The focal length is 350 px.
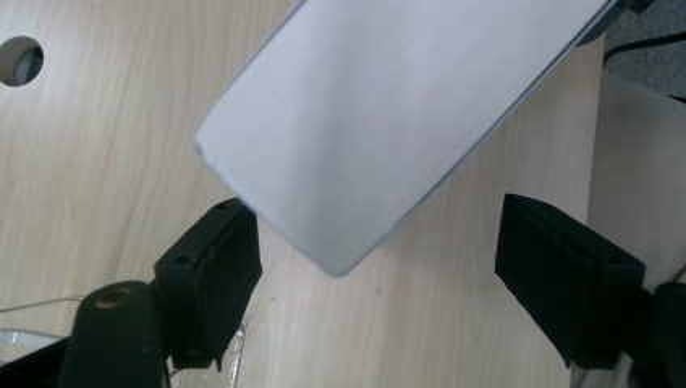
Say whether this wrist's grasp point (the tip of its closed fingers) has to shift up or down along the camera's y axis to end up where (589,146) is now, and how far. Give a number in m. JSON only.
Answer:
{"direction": "up", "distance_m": 0.045}

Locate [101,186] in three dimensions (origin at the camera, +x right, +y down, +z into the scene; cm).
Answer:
(-21.2, -0.6, 30.6)

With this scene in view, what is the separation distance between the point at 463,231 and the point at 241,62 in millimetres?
239

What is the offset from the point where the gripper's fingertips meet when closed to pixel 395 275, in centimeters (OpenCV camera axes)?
(3.2, 5.9, 16.6)

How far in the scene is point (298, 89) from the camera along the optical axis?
4.9 centimetres

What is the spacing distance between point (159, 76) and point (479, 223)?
0.306 meters

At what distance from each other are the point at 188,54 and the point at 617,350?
1.152 feet

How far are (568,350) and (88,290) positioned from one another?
13.72 inches

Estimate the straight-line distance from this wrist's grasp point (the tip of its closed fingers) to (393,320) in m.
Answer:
0.189

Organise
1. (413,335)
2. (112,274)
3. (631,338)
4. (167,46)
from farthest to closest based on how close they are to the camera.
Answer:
1. (167,46)
2. (112,274)
3. (413,335)
4. (631,338)

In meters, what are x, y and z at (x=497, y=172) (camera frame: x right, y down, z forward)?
(0.126, -0.017, 0.282)

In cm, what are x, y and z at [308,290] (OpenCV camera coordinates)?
(-2.7, 7.8, 28.1)

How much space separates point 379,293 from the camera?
277 mm

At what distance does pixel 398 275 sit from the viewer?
0.278 meters

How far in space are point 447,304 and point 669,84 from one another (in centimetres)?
105.3

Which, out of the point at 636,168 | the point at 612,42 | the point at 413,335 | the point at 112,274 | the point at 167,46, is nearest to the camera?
the point at 413,335

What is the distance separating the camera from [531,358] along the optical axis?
0.263 meters

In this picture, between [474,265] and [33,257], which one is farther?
[33,257]

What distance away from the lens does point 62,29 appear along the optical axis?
32.9 cm

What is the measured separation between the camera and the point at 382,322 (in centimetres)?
27.4

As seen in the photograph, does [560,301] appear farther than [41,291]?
No

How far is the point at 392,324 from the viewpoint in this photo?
10.77 inches

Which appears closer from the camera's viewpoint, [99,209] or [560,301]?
[560,301]

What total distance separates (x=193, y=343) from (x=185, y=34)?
1.070 ft

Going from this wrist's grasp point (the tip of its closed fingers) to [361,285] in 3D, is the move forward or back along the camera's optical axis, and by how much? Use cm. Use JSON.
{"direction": "forward", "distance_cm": 16.7}

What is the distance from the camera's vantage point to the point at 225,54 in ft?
1.028

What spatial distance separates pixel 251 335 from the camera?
0.280 metres
